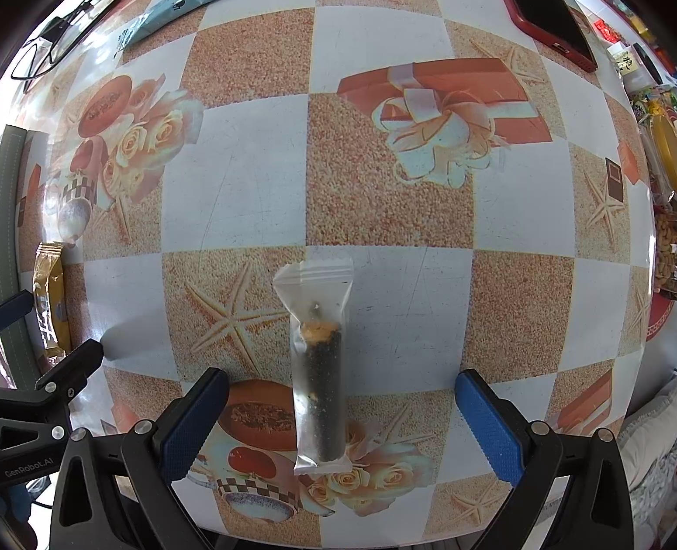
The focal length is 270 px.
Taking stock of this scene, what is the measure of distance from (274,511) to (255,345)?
4.77 inches

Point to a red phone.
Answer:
(552,25)

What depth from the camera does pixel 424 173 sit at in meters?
0.116

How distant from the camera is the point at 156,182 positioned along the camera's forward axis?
118mm

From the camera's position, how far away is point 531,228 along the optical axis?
11.7 centimetres

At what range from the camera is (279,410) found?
0.428 feet

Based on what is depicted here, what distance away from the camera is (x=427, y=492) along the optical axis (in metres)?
0.137

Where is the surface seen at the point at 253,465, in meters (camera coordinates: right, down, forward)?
(-0.051, 0.112, 0.125)

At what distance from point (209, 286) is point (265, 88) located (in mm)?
107

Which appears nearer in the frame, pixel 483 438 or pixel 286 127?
pixel 483 438

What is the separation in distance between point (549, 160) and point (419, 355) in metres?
0.137

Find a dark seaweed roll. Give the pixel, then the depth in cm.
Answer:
(319,368), 11.0 cm

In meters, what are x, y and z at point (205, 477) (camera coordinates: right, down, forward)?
(-0.099, 0.147, 0.138)

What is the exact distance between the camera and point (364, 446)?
0.435 feet

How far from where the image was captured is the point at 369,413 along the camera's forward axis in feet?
0.426

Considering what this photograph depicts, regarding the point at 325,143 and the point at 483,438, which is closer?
the point at 483,438

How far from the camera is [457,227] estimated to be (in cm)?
11.9

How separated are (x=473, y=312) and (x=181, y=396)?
0.174 m

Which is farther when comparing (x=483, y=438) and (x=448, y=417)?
(x=448, y=417)
